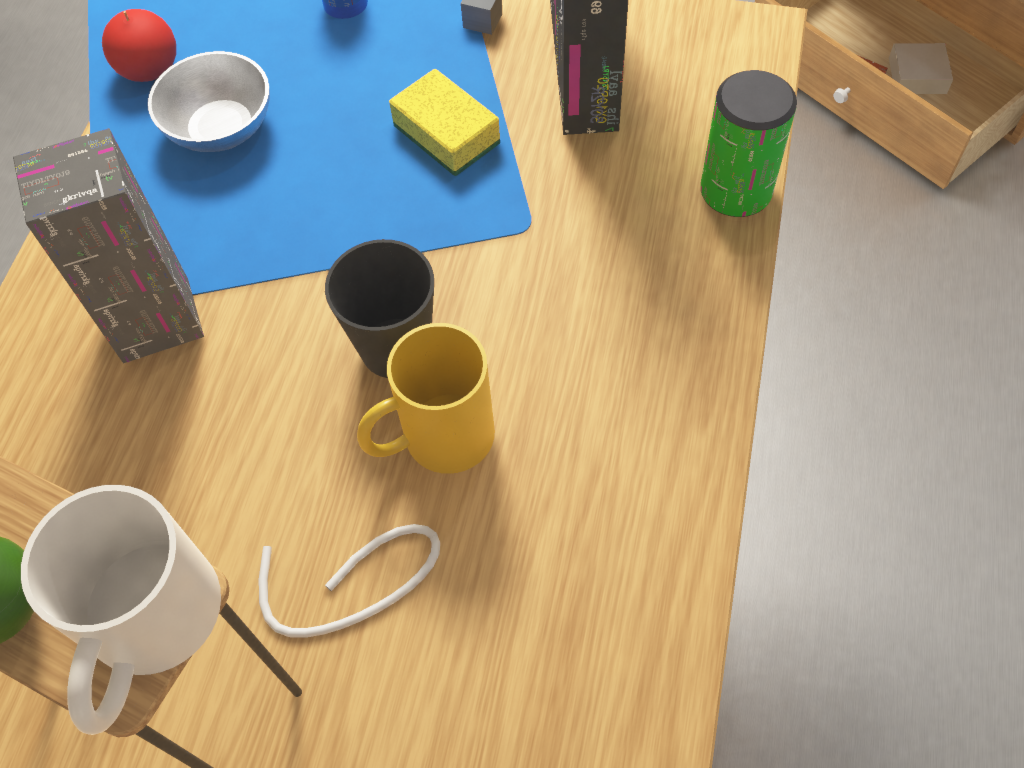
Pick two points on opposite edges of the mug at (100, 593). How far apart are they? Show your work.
Real span ~ 9.6 cm
Edges: (40, 521), (164, 670)
Span in pixels = sqrt((164 - 40)**2 + (670 - 521)**2) = 194 px
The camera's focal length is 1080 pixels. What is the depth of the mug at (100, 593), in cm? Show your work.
Distance = focal length * real span / span in pixels = 1080 * 9.6 / 194 = 53.4 cm
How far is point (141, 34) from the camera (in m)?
1.03
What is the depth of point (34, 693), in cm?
79.3
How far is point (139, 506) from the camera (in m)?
0.52
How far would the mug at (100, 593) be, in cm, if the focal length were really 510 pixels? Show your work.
Distance = focal length * real span / span in pixels = 510 * 9.6 / 194 = 25.2 cm
